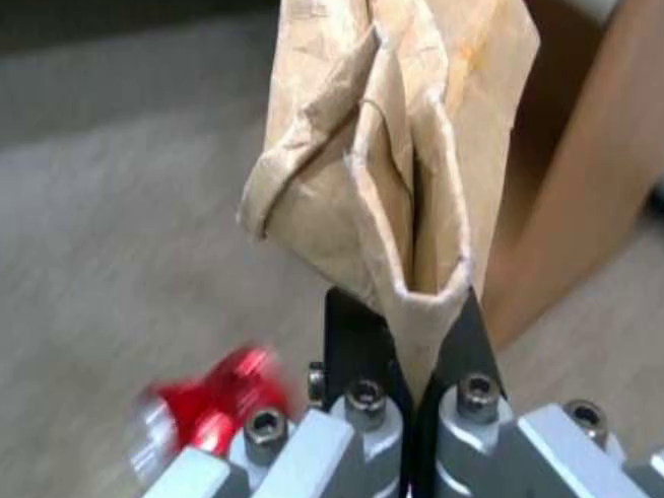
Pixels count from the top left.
Tell me the distance from the viewpoint to pixel (208, 395).
[A] 81.1 cm
[B] 164.9 cm
[C] 39.9 cm
Answer:
[C]
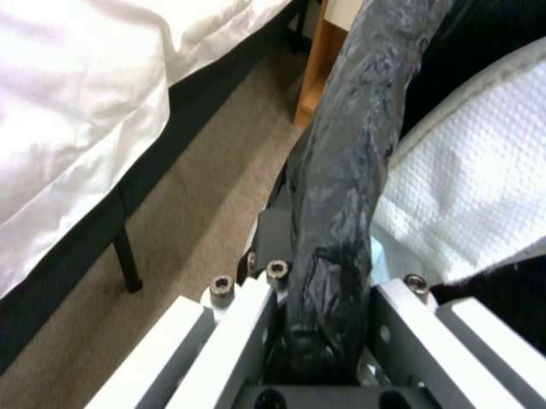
Tell me the distance from the viewpoint to pixel (41, 39).
[A] 28.3 cm
[B] 8.6 cm
[C] 4.7 cm
[D] 15.6 cm
Answer:
[D]
